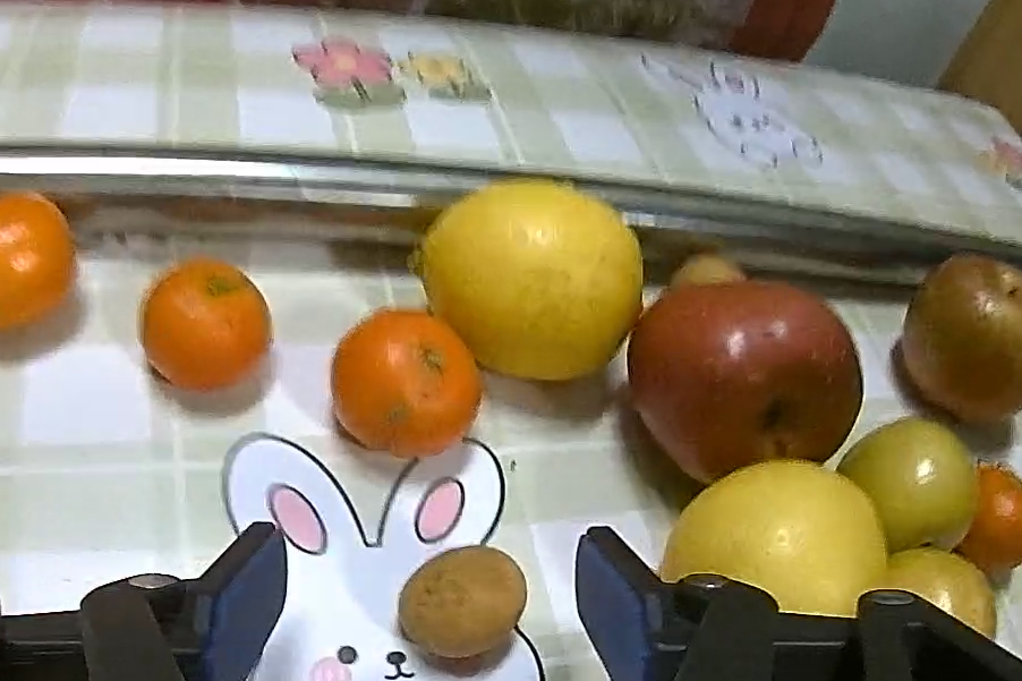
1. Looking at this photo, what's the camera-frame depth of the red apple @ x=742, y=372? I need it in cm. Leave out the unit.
20.2
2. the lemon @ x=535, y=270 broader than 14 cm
No.
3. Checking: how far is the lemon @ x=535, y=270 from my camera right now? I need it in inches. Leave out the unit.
8.5
